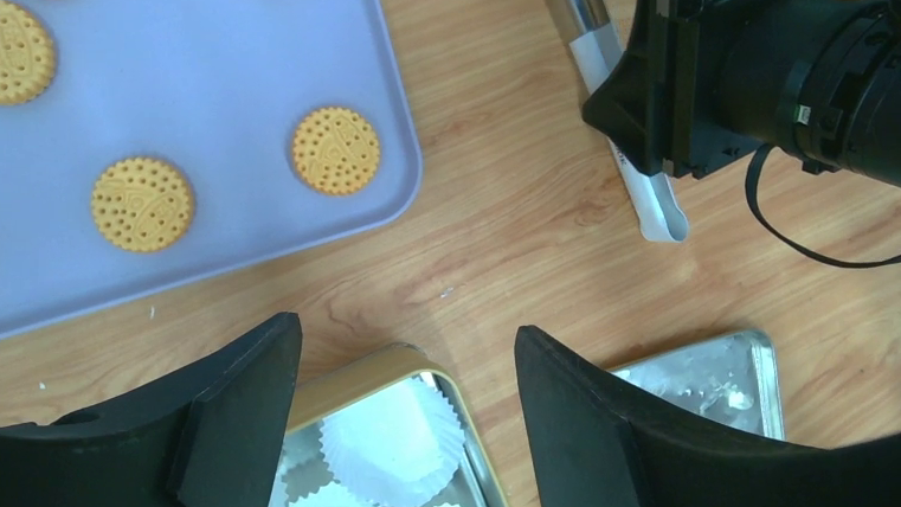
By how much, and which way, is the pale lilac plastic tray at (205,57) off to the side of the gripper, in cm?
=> left 10.9 centimeters
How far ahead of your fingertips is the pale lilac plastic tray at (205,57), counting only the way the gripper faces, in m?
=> 0.172 meters
